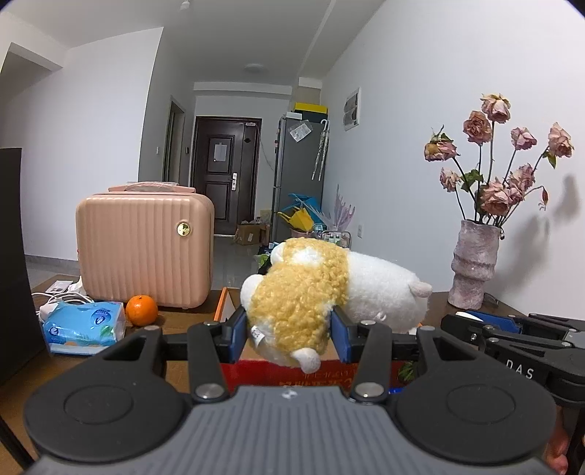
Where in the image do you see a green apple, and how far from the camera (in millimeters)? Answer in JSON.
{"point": null, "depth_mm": null}
Let me know the depth of the pink suitcase. Use millimeters. Answer in JSON.
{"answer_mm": 475}
Estimate the distance between the camera and the blue tissue pack. Use millimeters. Answer in JSON.
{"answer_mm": 317}
Guess how far the spot at pixel [82, 121] is from the lens. Use millimeters. Answer in JSON.
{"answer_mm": 2047}
At which pixel can you see a plush sheep, and how far away, in millimeters? Answer in JSON.
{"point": [322, 292], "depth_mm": 144}
Find an orange and give the pixel. Answer in JSON.
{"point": [142, 309]}
Quick one: depth of the spot at pixel [285, 162], in millimeters? Answer in JSON.
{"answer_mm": 2957}
